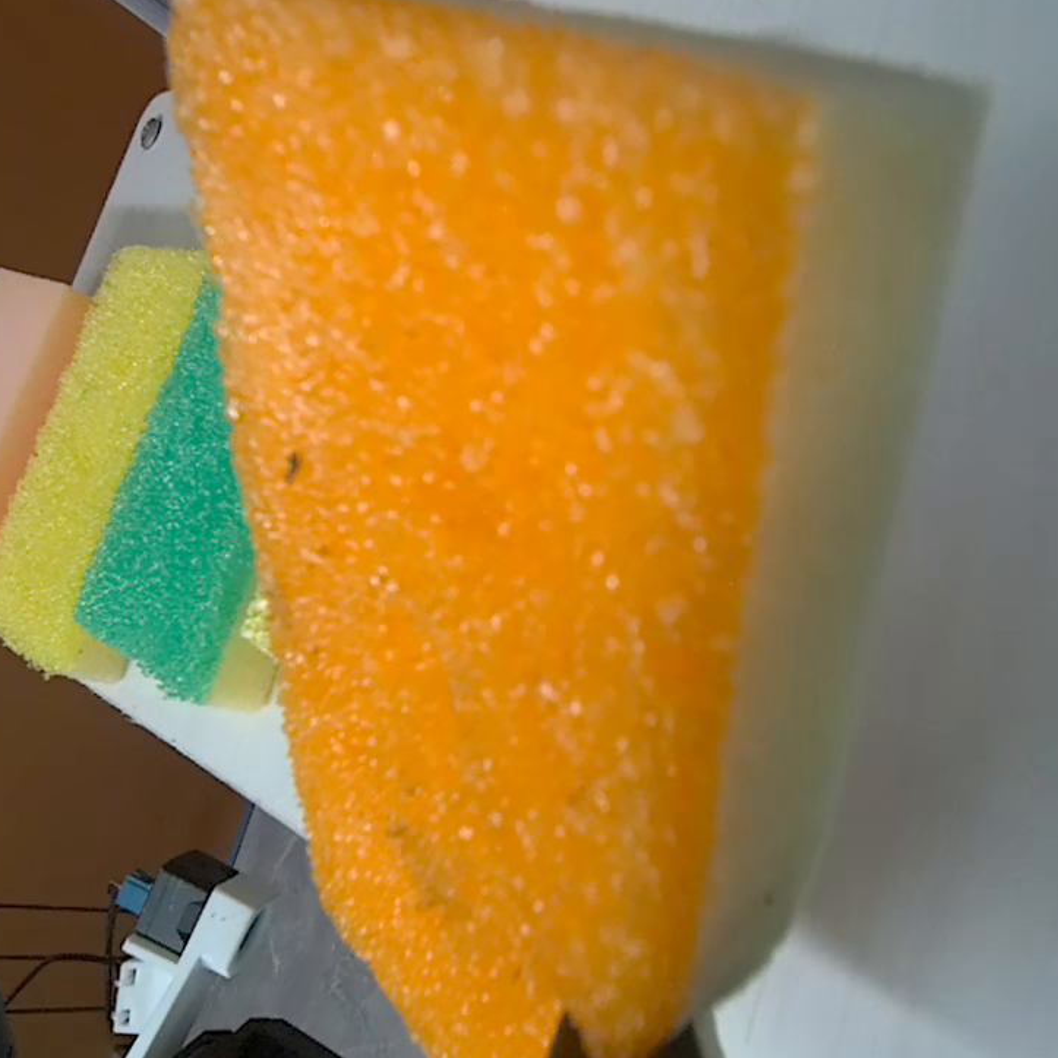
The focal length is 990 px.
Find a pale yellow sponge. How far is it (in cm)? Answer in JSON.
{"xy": [29, 588], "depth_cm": 28.1}
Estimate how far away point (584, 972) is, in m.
0.081
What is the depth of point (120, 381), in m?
0.286
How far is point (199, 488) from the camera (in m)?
0.237
